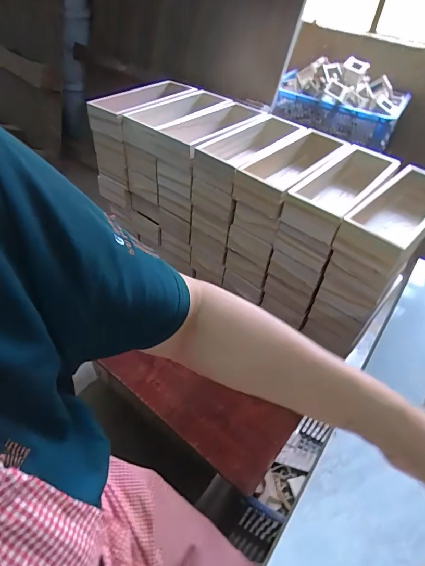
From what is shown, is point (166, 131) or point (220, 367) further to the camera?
point (166, 131)

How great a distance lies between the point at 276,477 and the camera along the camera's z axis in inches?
40.39

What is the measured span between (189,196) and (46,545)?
2.200ft

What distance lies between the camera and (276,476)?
1.026m

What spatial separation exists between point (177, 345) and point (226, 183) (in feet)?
1.388

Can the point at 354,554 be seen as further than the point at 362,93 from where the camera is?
No

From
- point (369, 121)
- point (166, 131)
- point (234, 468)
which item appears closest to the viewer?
point (234, 468)

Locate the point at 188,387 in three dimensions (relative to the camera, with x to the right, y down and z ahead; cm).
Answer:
(-4.9, 21.8, 72.4)

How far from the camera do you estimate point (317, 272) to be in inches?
25.35

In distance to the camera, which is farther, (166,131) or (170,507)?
(166,131)

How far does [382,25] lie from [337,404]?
209.2cm

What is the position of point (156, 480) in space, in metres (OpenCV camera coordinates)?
(-0.073, 0.258, 0.455)

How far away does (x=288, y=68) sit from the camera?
1698mm

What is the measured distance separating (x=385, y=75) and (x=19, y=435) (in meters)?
2.038

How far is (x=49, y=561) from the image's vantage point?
0.566ft

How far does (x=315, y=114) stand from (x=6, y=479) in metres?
1.780

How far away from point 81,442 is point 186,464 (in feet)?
2.935

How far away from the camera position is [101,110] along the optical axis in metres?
0.783

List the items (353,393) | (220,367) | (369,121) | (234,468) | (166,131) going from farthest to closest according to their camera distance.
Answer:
(369,121), (166,131), (234,468), (220,367), (353,393)

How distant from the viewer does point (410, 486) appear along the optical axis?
0.403m

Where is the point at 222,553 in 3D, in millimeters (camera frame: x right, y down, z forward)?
(13, 333, 430)

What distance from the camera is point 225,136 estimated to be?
2.454 ft

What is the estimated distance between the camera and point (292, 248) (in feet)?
2.137
